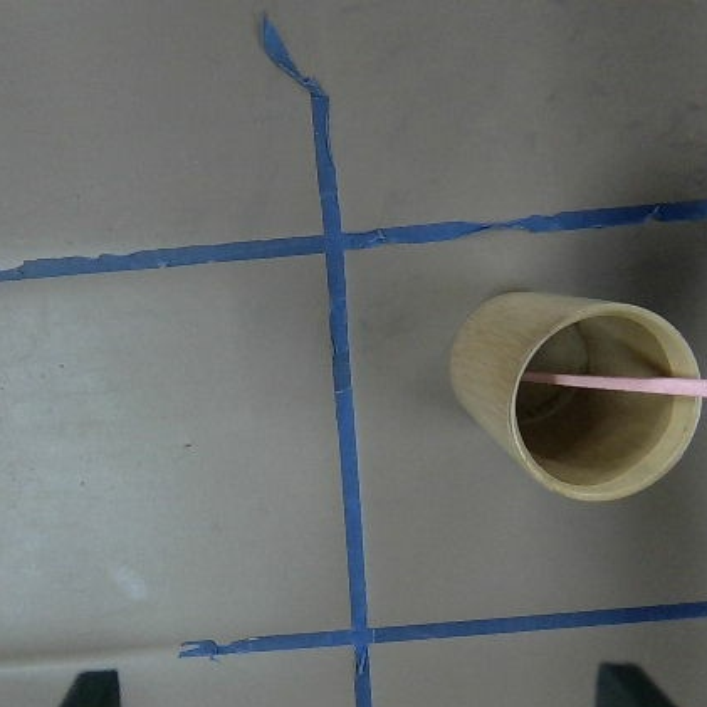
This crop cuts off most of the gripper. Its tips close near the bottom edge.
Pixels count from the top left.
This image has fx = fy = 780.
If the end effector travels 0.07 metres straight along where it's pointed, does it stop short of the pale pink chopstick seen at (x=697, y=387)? Yes
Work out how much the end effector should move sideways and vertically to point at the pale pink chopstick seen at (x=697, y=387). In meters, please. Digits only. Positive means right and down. (+0.150, -0.051)
